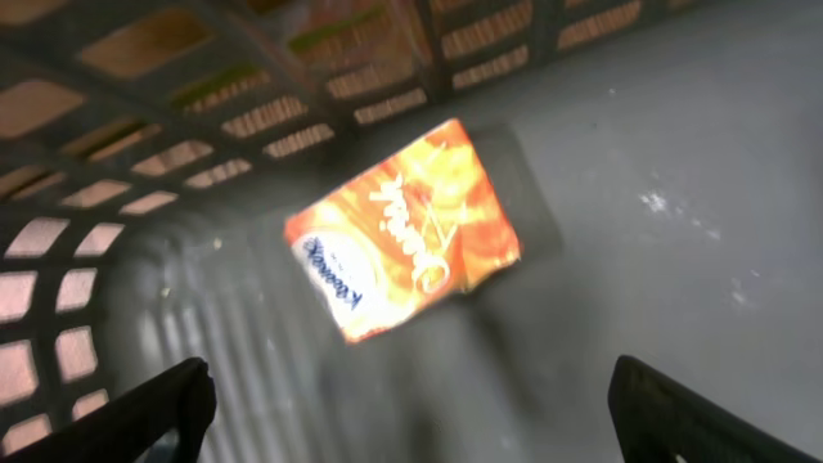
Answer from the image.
Q: If I'm the end effector, what's the offset to the orange Kleenex pack located at (406, 237) from my fingertips? A rough figure will do.
A: 0 centimetres left / 1 centimetre up / 6 centimetres forward
